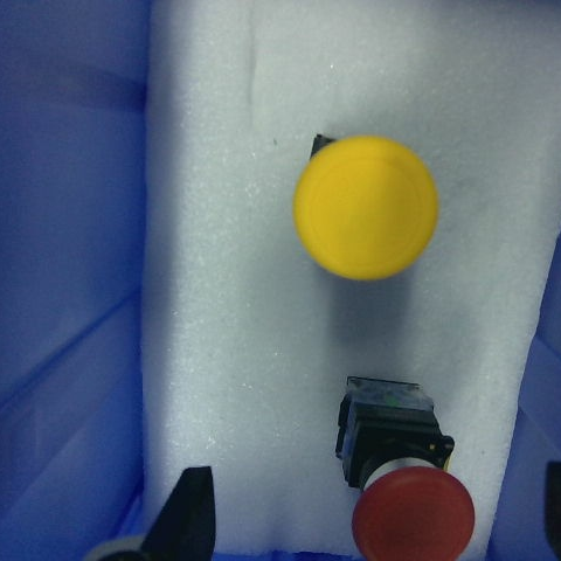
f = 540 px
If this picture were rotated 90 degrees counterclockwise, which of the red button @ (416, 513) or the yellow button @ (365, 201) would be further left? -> the yellow button
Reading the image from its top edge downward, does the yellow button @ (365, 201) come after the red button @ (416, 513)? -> no
